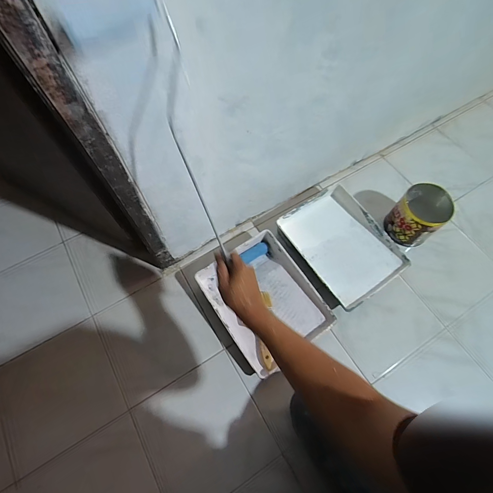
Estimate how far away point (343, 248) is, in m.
0.938
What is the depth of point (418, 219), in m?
0.904
